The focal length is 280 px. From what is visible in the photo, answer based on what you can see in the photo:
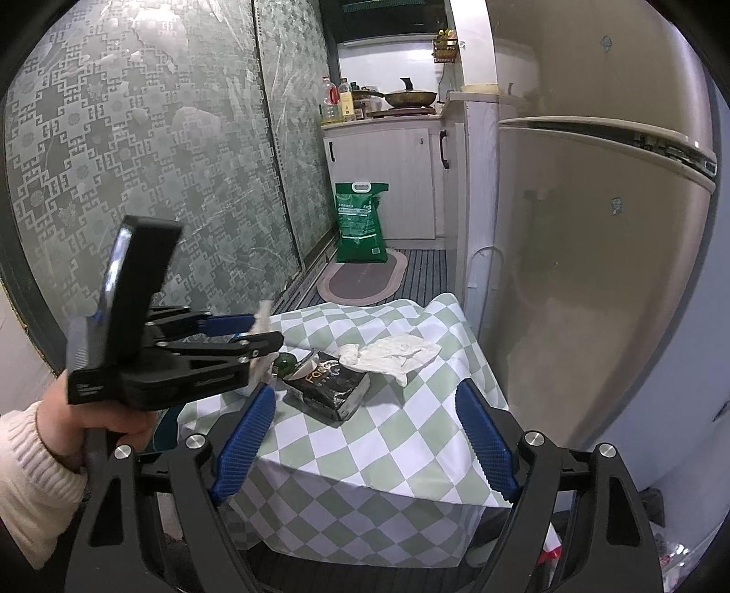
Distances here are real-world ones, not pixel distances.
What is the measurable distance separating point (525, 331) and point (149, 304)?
1.226ft

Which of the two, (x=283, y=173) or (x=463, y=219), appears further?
(x=283, y=173)

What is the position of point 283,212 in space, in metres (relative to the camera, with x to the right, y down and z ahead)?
(-0.313, -0.370, 1.013)

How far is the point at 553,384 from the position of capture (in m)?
0.20

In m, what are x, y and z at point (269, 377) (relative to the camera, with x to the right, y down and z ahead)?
(-0.092, 0.068, 0.256)

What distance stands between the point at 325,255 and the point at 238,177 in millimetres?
717

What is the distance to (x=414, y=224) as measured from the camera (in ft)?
4.72

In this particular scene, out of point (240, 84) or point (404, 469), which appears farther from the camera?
point (240, 84)

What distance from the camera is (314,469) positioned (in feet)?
0.62

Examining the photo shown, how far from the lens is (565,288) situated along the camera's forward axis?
18.7 centimetres

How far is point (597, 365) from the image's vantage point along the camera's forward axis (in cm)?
13.1

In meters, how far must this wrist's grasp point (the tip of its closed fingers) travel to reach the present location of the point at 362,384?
0.13

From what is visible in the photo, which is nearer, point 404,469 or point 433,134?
point 404,469

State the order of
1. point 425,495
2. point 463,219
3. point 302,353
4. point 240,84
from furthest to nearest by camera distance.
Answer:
1. point 240,84
2. point 463,219
3. point 302,353
4. point 425,495

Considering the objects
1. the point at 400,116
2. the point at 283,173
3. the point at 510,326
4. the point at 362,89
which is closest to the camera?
the point at 510,326

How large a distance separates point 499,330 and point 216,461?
0.50 m

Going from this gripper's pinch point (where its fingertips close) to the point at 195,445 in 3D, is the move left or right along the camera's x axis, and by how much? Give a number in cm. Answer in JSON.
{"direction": "left", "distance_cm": 5.1}

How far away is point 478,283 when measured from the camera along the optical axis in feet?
1.90

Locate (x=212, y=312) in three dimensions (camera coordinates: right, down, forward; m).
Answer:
(-0.412, 0.014, 0.685)

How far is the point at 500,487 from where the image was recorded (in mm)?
65

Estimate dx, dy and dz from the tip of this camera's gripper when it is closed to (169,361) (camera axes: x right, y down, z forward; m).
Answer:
(-0.114, -0.005, 0.003)

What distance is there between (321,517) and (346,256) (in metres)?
1.34

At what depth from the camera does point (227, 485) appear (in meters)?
0.06

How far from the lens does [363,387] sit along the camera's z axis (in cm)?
25.7

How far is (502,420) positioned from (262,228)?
3.134ft

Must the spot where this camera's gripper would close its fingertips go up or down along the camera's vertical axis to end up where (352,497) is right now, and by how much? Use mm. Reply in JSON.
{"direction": "down", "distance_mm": 109}

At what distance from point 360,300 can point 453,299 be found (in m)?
0.82
